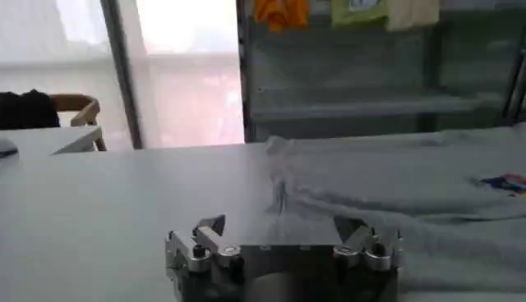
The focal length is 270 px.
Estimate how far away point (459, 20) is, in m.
1.15
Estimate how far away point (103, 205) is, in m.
0.33
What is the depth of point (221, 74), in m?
1.52
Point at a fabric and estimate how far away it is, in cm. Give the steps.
Position in the image: (285, 12)
Edge pixels: (255, 16), (307, 16)
Span in the image = 307 - 255 = 52 px
True span: about 17.7 cm
Distance from the camera = focal length * true span / span in the image = 270 * 17.7 / 52 = 91.9 cm
